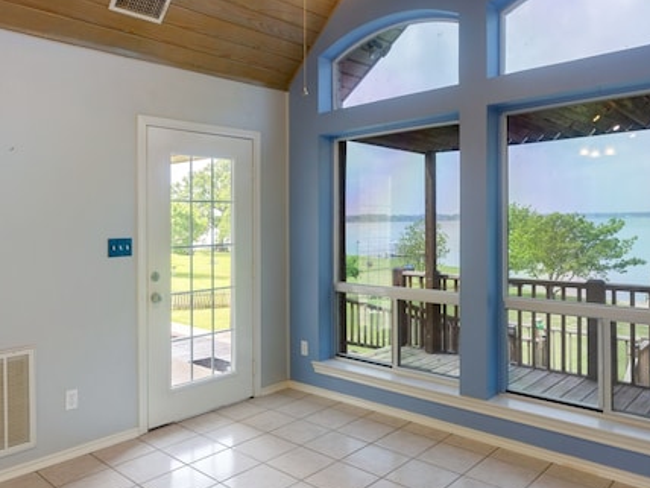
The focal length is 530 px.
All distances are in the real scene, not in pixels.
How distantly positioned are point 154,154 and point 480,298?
7.63 feet

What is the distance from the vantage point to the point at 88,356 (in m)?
3.21

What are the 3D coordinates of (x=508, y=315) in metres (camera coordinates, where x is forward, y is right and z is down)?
(3.45, 1.17, 0.46)

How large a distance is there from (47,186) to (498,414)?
3027 mm

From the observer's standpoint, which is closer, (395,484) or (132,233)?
(395,484)

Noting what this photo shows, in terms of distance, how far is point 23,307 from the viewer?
9.56 feet

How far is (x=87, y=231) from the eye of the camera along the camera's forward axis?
3.17 metres

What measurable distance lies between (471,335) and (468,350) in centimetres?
10

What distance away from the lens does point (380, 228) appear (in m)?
4.07

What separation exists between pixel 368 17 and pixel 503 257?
1955mm

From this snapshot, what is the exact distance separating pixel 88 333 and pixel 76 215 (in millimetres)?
736

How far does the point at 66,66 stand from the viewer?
305 centimetres

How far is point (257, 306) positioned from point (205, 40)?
202cm

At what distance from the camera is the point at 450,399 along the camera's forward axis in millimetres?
3513

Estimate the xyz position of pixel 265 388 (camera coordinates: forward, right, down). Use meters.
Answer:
(4.30, -0.49, 1.18)

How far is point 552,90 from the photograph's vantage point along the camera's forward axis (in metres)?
3.02

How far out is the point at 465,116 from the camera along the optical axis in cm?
334

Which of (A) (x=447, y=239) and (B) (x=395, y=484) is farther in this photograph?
(A) (x=447, y=239)

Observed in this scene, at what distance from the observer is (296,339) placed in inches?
174

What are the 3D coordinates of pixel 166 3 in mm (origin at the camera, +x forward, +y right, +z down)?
(3143, -967, -1459)

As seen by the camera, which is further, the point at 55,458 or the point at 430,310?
the point at 430,310
